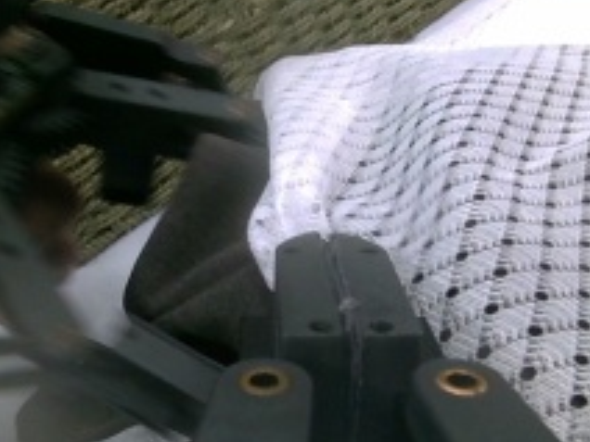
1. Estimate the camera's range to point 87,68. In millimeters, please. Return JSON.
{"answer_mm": 173}
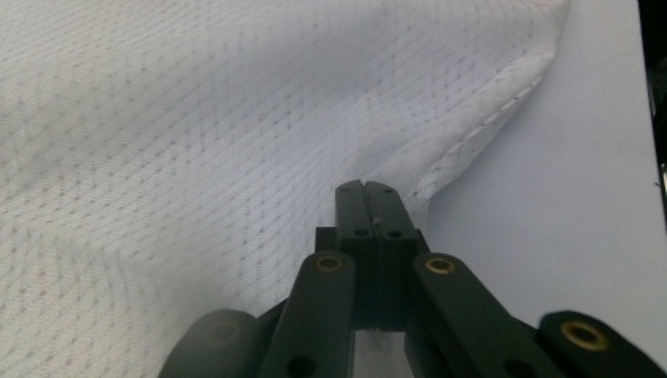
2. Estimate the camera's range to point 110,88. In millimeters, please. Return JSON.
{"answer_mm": 146}
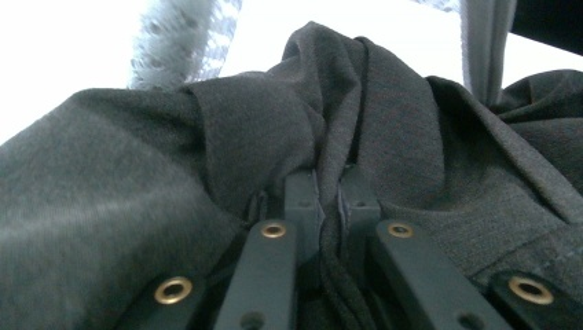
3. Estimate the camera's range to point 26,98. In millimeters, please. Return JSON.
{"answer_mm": 210}
